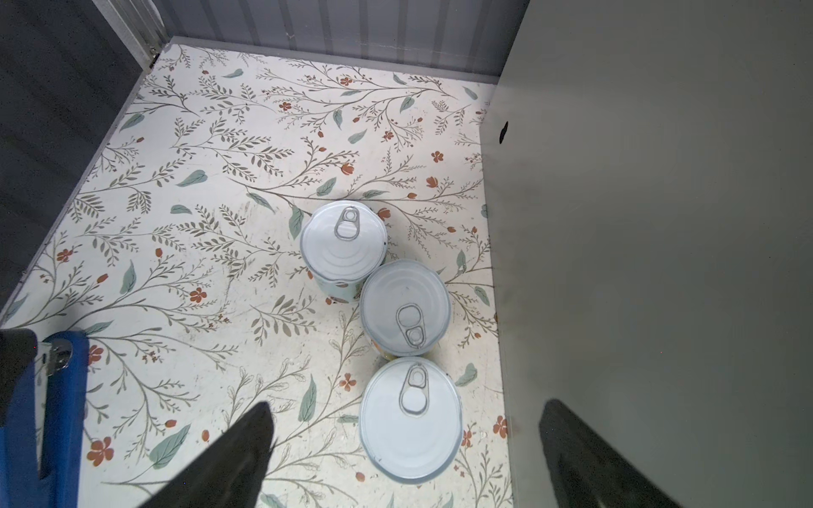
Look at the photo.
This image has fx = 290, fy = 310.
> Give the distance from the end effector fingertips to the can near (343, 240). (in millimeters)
175
